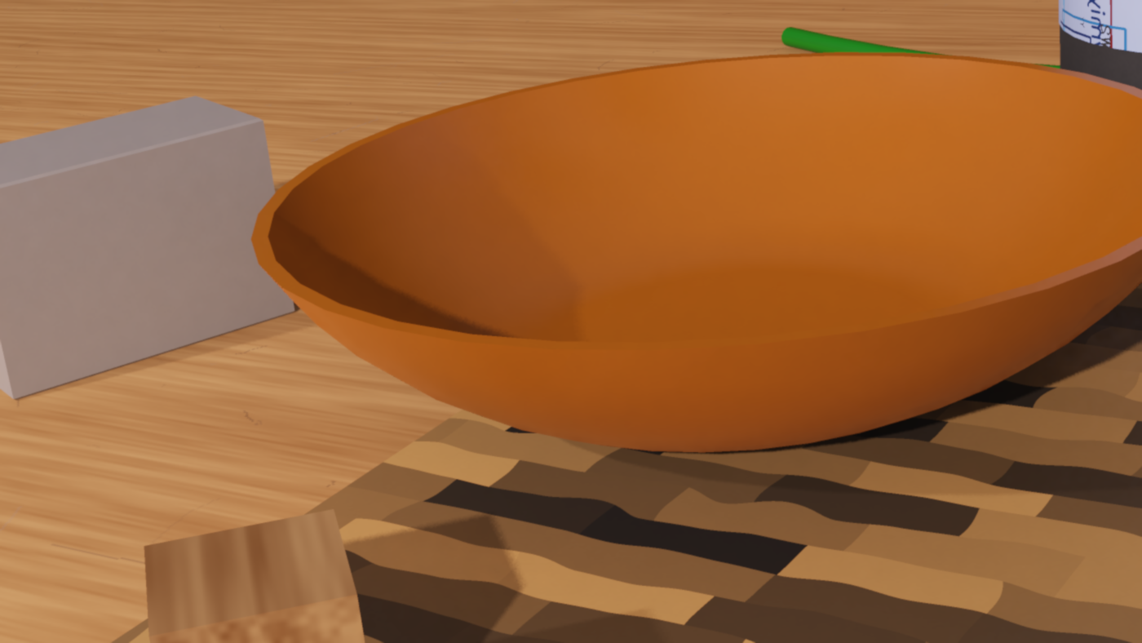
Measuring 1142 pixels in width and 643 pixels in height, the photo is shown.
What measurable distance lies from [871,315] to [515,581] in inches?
4.23

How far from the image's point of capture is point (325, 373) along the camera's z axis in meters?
0.38

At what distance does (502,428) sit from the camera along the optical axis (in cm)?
34.7

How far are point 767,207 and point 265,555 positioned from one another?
189 mm

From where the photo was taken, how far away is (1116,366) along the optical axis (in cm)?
34.5

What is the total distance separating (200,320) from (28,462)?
5.9 cm

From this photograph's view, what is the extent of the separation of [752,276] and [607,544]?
10.9 cm

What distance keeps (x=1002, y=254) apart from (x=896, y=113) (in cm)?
5.1

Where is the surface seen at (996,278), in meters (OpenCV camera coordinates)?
(0.081, -0.008, 0.372)

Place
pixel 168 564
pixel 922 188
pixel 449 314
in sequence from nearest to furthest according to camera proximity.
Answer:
1. pixel 168 564
2. pixel 449 314
3. pixel 922 188

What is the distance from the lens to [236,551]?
256mm

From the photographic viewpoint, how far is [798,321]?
370 millimetres

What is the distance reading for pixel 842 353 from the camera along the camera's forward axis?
277 millimetres

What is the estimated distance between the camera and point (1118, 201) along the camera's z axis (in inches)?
14.15

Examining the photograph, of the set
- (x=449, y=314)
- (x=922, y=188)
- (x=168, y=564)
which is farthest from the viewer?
(x=922, y=188)

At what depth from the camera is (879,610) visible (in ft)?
0.90

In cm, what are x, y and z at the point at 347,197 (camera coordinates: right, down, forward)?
(-4.4, -2.4, 38.6)

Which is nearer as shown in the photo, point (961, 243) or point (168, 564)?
point (168, 564)

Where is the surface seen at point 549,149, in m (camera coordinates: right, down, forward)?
(-0.005, -0.037, 0.421)

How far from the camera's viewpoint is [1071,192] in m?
0.38

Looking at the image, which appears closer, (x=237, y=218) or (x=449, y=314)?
(x=449, y=314)

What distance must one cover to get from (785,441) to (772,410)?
2.1 centimetres

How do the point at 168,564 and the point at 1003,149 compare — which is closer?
the point at 168,564
